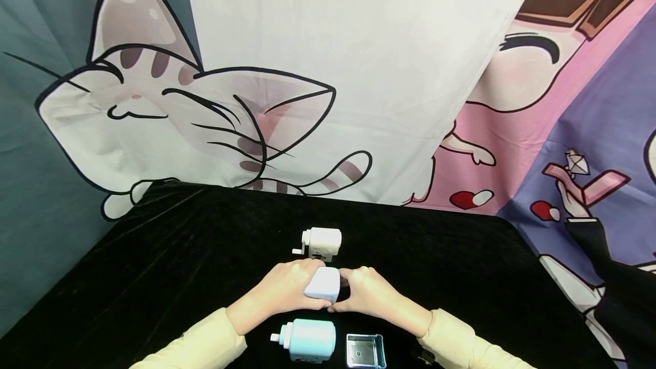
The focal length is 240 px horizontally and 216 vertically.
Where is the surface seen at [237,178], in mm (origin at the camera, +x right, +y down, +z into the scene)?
(-245, -19, 640)

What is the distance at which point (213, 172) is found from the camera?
63.2cm

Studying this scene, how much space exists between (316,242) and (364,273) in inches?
4.61

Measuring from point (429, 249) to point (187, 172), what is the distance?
659 mm

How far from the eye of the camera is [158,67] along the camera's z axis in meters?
0.463

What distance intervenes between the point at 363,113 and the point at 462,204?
420mm

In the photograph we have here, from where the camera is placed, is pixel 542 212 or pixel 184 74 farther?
pixel 542 212

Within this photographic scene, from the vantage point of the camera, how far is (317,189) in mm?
660

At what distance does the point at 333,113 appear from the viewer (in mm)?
494

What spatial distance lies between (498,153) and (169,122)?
0.756 m

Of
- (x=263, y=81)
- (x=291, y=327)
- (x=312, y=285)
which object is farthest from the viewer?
(x=263, y=81)

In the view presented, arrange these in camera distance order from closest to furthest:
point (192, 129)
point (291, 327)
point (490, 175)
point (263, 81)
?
1. point (291, 327)
2. point (263, 81)
3. point (192, 129)
4. point (490, 175)

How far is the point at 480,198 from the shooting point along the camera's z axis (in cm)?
66.0

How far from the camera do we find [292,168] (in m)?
0.602

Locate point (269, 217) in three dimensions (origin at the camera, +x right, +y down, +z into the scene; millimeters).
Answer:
(-150, 90, 594)

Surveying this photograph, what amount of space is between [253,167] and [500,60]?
1.829 feet

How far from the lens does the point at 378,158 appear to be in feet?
1.874

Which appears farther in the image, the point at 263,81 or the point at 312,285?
the point at 263,81

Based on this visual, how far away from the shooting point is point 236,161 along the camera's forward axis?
0.593m

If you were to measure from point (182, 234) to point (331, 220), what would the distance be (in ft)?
1.124

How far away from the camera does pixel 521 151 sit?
49.9 cm

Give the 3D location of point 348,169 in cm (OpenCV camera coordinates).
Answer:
(4.7, -4.3, 59.8)

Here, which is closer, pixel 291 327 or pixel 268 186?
pixel 291 327
